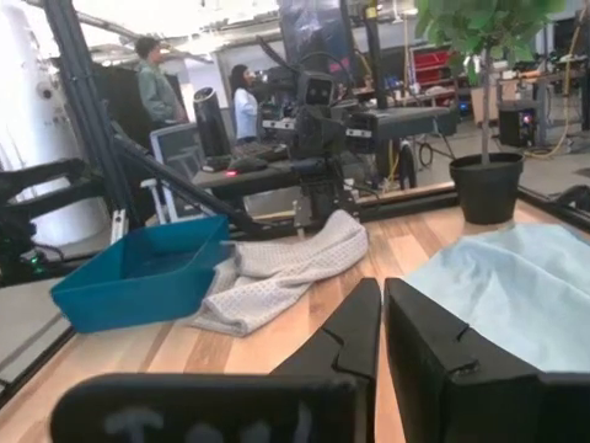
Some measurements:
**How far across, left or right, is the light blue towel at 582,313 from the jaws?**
right: 21 cm

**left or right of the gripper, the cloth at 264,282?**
left

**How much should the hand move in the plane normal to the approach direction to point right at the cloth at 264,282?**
left: 11 cm, down: 20 cm

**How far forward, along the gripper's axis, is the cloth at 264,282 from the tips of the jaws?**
37 cm

